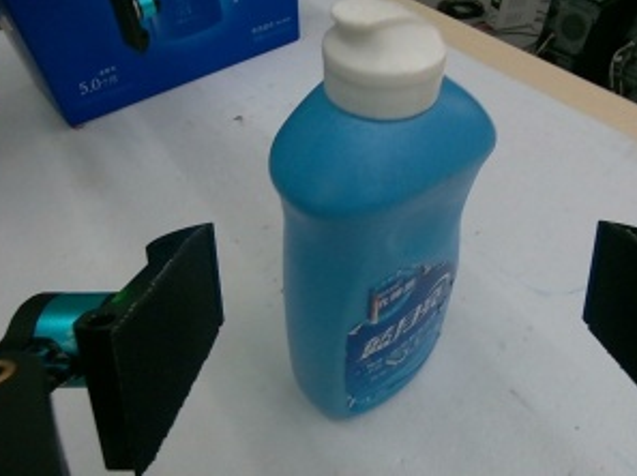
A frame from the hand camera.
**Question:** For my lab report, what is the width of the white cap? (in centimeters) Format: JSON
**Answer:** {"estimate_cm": 3.1}

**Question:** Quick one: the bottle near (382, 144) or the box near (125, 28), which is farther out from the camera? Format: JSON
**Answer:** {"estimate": "box"}

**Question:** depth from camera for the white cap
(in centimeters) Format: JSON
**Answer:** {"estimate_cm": 11.1}

